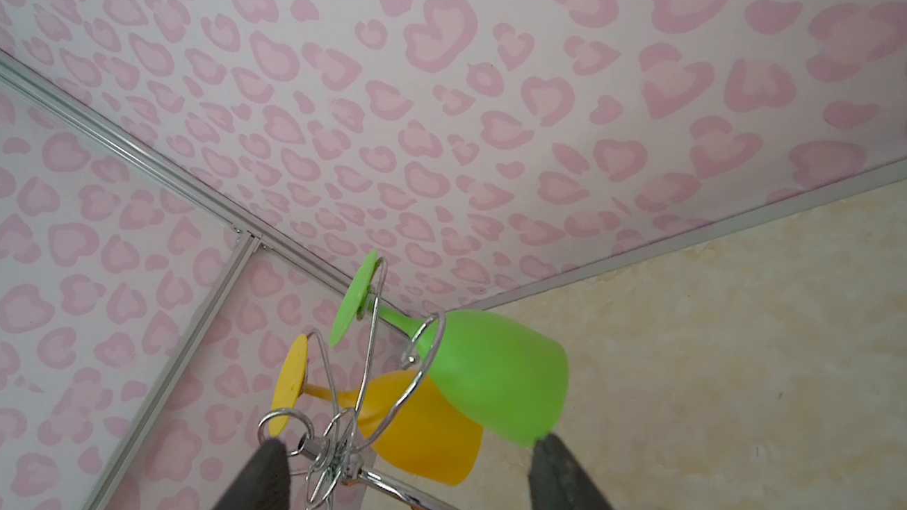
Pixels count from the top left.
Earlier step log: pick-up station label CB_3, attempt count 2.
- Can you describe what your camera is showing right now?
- A green and a yellow-orange plastic goblet hang from a shiny metal rack on a beige surface, with heart-patterned panels behind and two dark gripper tips at the bottom edge.
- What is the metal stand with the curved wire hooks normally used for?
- Holding stemmed glasses or cups
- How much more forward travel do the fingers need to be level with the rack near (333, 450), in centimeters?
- The approach-axis offset between the TCP and the rack near (333, 450) is 13.0 cm.
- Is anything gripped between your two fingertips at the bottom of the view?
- No, nothing is gripped between them.
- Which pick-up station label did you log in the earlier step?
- CB_3
